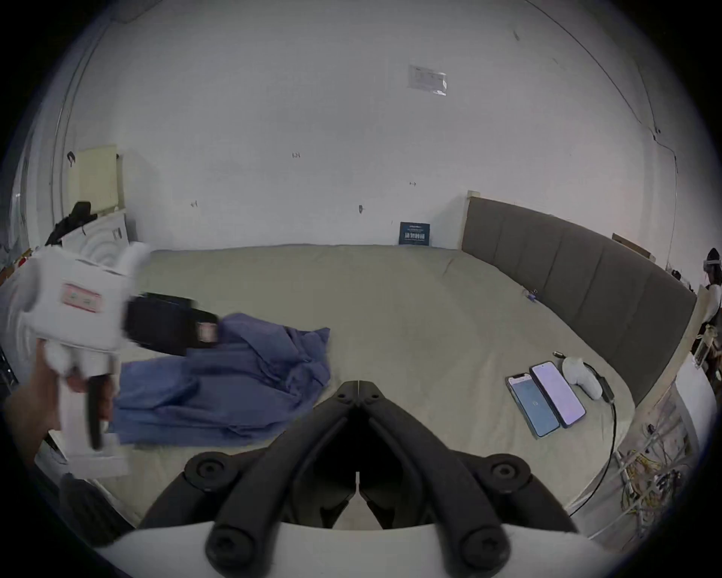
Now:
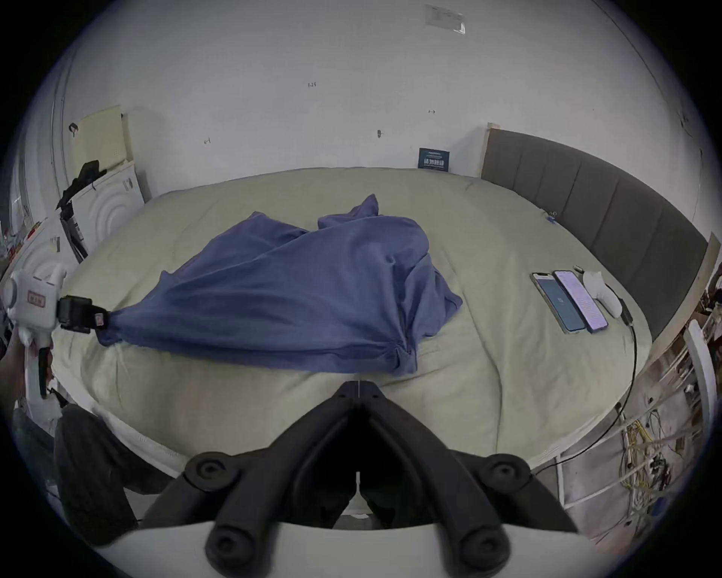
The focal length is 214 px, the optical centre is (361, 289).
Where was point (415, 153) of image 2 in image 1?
[396, 228]
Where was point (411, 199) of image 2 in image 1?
[389, 294]
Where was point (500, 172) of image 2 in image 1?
[480, 245]
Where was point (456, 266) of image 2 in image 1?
[428, 387]
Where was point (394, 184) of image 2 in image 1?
[374, 271]
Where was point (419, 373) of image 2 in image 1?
hidden
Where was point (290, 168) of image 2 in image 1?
[274, 241]
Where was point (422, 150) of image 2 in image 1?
[403, 224]
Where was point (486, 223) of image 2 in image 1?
[464, 319]
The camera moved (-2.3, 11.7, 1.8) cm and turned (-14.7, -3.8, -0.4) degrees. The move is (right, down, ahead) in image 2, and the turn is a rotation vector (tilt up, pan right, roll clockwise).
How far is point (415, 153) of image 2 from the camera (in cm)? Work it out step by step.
Same point in image 1: (396, 228)
Lens distortion: too large to triangulate
Depth by eye ~ 97.6 cm
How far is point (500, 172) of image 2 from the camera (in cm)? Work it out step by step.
Same point in image 1: (480, 245)
Lens distortion: too large to triangulate
Depth by eye ~ 77.2 cm
